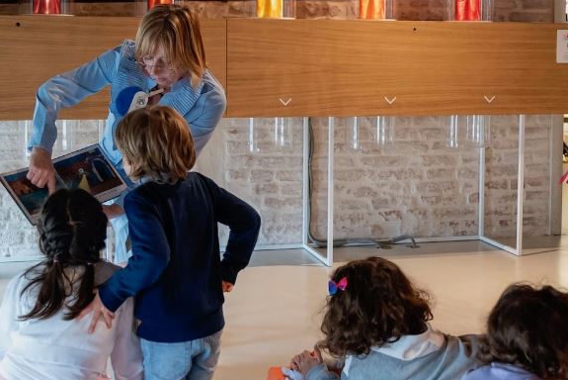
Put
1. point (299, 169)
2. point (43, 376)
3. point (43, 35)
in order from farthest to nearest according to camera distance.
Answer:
point (299, 169), point (43, 35), point (43, 376)

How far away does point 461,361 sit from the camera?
3195mm

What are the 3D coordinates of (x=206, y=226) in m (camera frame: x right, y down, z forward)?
(-0.23, 0.11, 3.09)

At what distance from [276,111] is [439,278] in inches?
47.9

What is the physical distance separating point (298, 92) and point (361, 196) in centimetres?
114

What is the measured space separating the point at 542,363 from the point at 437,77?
11.5 ft

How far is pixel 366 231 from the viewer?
6.46 m

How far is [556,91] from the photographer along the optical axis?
590 cm

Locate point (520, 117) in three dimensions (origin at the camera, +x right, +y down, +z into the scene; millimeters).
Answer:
(1408, -433, 6302)

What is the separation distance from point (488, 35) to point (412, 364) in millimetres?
3006

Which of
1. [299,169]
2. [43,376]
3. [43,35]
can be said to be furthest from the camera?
[299,169]

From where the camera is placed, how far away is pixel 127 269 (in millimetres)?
2930

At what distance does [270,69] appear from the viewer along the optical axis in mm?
5417

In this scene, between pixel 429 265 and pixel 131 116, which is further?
pixel 429 265

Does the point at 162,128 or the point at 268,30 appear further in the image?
the point at 268,30

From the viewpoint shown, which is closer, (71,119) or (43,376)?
(43,376)

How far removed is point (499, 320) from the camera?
7.81 feet

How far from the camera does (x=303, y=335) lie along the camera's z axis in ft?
14.5

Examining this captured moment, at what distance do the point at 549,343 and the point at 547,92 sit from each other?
148 inches

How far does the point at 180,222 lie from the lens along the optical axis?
3.01 meters

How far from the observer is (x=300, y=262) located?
19.2 feet

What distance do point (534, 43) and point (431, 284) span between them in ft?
4.96

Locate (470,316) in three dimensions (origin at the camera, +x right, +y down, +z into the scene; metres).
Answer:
(0.84, 0.57, 4.76)
